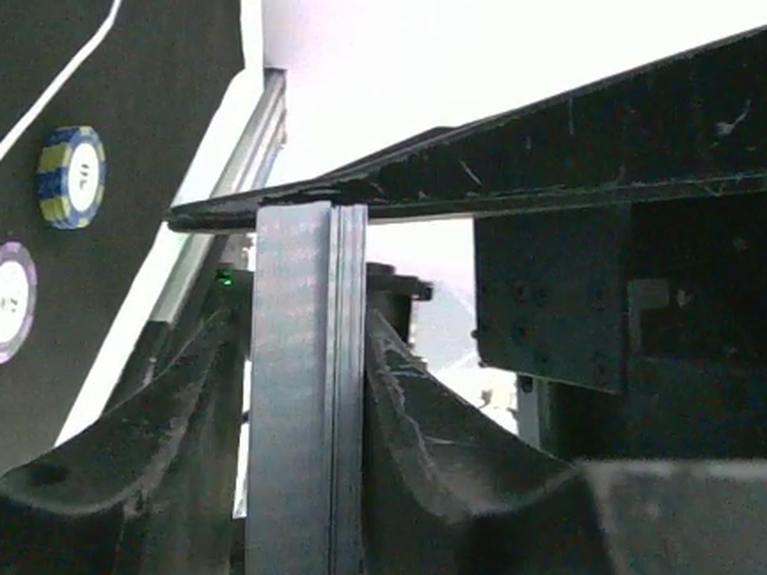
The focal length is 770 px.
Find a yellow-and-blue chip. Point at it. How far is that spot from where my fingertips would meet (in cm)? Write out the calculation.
Where the fingertips would meet: at (293, 320), depth ≈ 14.9 cm
Yellow-and-blue chip: at (71, 176), depth ≈ 29.1 cm
Forward = object depth - fingertip depth = 29.1 - 14.9 = 14.2 cm
Right of the fingertips ≈ -8.7 cm
Down from the fingertips ≈ -3.8 cm
Total distance = √(forward² + right² + down²) = √(14.2² + (-8.7)² + (-3.8)²) = 17.1 cm
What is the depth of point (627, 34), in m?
0.676
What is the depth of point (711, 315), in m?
0.144
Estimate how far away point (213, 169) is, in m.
0.541
